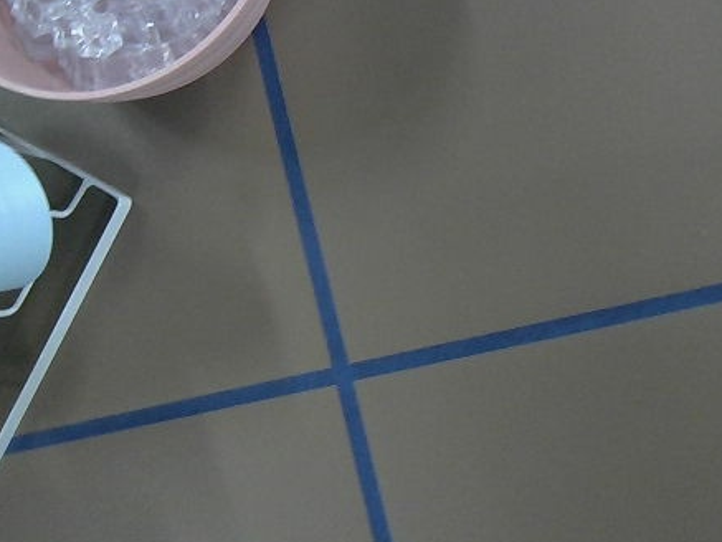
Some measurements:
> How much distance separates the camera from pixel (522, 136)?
Approx. 419 mm
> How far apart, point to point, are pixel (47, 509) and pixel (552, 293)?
Approx. 316 mm
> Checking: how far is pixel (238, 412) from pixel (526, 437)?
Approx. 160 mm
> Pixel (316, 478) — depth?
Approx. 435 mm
